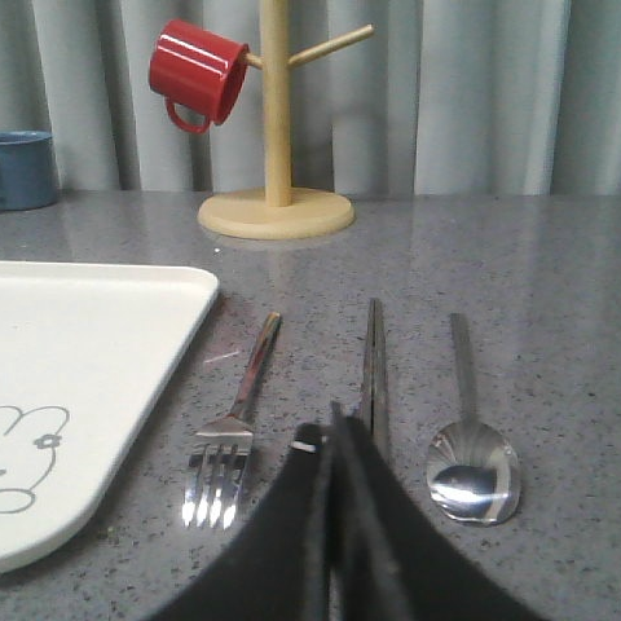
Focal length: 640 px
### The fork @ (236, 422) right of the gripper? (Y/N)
N

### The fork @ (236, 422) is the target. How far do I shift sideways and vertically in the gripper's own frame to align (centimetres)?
The alignment correction needed for the fork @ (236, 422) in gripper coordinates is 4.1 cm left and 7.5 cm down.

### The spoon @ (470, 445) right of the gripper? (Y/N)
Y

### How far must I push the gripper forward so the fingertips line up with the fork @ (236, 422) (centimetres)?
Estimated 13.7 cm.

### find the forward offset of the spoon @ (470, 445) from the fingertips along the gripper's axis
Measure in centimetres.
The spoon @ (470, 445): 13.3 cm.

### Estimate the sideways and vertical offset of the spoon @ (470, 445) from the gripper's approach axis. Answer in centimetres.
Move the gripper 5.9 cm right and 8.3 cm down.

